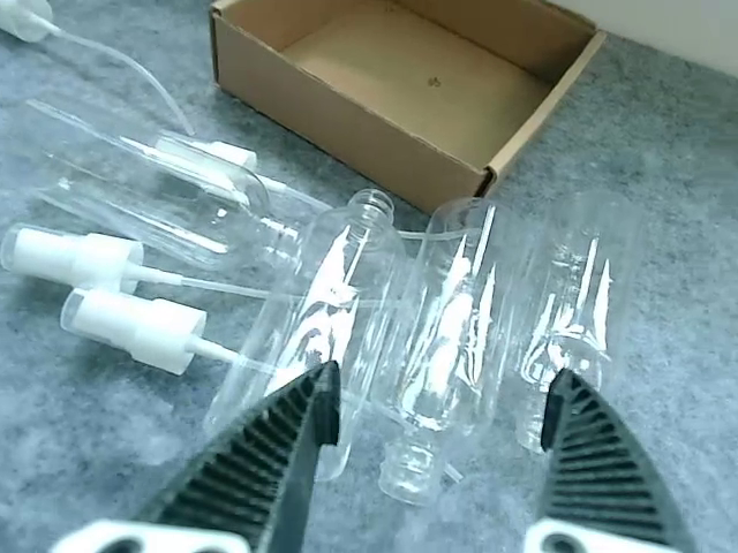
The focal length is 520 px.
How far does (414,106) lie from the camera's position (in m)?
0.296

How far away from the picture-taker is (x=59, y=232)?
8.18 inches

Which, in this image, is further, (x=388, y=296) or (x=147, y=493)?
(x=388, y=296)

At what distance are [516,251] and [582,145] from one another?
0.102 metres

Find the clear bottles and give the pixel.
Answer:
[444, 311]

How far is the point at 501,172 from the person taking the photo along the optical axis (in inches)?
8.50

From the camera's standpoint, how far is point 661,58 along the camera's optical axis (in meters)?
0.380

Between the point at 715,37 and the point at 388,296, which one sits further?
the point at 715,37

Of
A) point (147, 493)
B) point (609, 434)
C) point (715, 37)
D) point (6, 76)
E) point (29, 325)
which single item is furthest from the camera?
point (715, 37)

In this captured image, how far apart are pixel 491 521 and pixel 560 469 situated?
0.316ft

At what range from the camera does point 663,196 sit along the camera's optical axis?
291mm

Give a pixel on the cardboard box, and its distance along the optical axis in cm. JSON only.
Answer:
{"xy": [414, 68], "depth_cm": 31.7}

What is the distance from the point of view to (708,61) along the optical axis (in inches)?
15.07

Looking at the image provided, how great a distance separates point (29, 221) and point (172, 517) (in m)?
0.180

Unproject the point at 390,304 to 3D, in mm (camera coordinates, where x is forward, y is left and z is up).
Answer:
(216, -3, -12)

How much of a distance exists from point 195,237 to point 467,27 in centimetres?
23.3

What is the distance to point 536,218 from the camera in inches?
10.33

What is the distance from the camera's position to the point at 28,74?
10.08 inches

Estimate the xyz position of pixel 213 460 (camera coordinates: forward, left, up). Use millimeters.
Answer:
(90, 29, -32)
